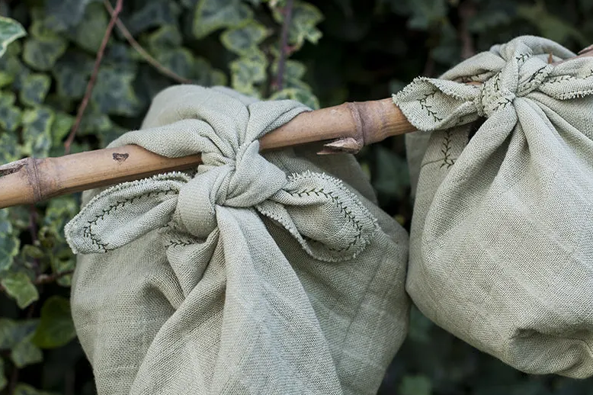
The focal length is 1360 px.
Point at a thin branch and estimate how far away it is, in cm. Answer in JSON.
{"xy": [142, 50], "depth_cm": 94.1}
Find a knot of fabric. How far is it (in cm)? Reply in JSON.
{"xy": [225, 184], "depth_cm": 67.8}
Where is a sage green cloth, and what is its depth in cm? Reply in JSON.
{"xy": [241, 314], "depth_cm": 65.6}
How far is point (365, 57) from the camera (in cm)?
112.0
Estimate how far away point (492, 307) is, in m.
0.693
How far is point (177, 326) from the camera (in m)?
0.686
